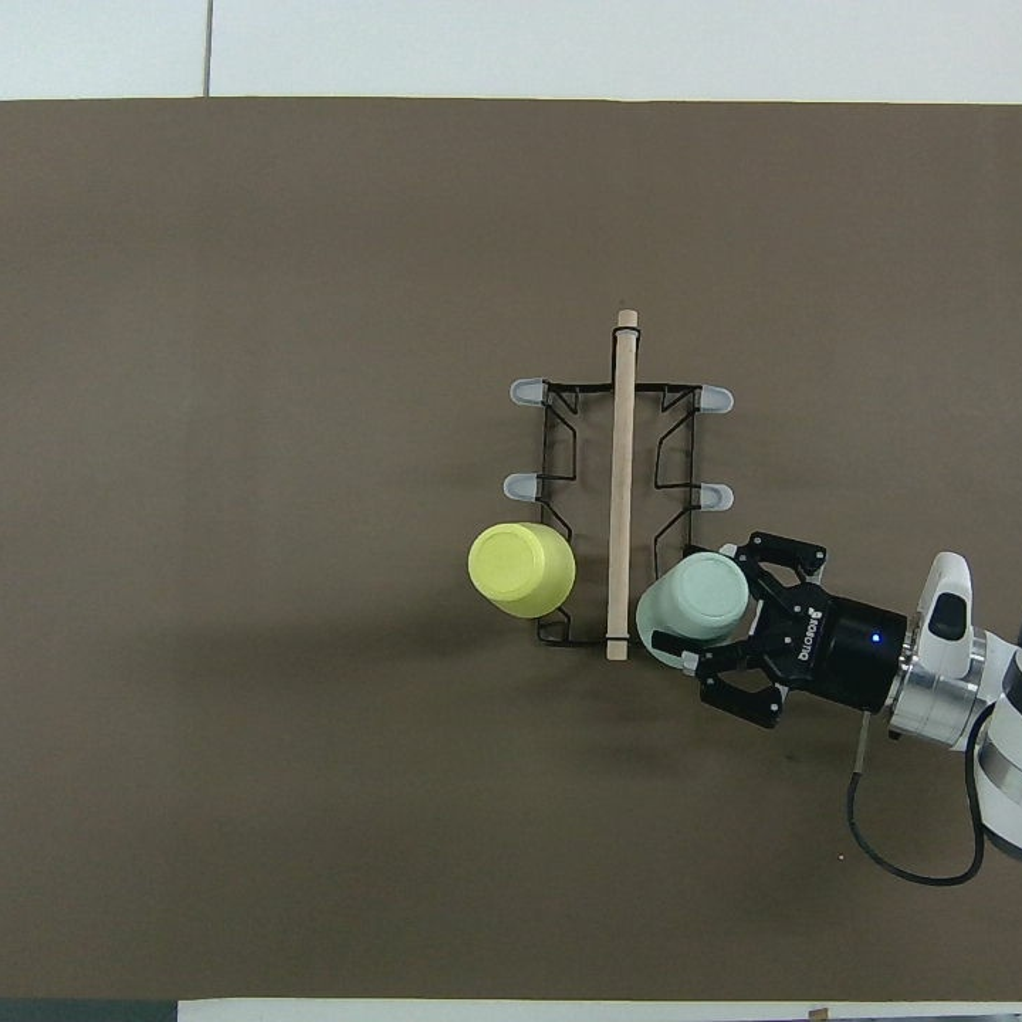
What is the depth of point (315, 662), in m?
0.844
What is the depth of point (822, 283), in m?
0.883
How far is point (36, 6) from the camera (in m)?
0.917
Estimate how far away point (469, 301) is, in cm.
88.1
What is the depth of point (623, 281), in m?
0.882
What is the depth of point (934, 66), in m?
0.910
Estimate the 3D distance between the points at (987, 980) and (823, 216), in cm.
67.5
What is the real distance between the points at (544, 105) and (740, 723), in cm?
58.8
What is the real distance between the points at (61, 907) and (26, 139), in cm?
68.4
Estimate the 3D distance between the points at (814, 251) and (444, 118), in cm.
36.0
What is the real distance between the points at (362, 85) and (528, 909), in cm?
75.2
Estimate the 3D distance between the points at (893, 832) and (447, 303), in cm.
60.5
